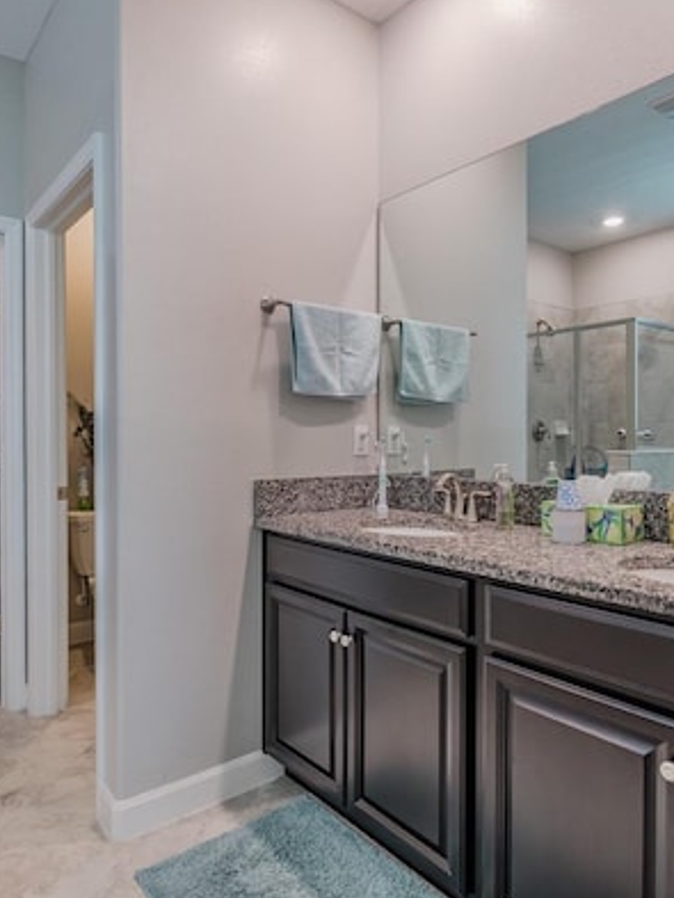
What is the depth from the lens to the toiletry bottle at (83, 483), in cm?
365.4
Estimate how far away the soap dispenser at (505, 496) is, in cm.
199.7
